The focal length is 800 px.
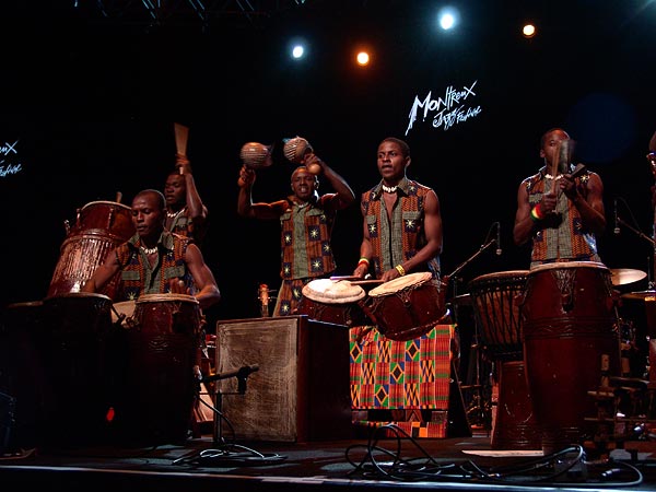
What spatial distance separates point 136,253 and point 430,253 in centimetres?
213

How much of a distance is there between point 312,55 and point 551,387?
7475 mm

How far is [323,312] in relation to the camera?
19.2ft

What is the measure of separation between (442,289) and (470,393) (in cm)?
316

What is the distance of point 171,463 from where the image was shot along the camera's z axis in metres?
3.71

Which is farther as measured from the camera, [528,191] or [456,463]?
[528,191]

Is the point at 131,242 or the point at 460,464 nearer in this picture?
the point at 460,464

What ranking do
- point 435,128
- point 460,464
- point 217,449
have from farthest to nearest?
point 435,128, point 217,449, point 460,464

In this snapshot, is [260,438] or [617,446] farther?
[260,438]

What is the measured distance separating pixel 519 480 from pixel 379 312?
2777 millimetres

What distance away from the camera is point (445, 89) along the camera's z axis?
969 cm

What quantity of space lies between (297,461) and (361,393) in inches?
89.6

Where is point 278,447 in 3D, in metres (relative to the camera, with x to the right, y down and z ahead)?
(-0.29, 1.17, 4.65)

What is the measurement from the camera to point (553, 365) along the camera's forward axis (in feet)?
12.1

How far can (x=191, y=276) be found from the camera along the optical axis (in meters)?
5.82

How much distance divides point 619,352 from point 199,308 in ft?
8.48

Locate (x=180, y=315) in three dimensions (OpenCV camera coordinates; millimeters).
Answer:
(-891, 421, 4879)

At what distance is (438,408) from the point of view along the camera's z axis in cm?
565

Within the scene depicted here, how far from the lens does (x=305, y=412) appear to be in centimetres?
486

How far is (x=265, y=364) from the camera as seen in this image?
501 cm

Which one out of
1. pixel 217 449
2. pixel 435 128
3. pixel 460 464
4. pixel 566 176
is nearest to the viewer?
pixel 460 464

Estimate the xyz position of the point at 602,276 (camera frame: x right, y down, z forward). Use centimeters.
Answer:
(128, 14, 376)

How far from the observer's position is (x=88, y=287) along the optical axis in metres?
5.77
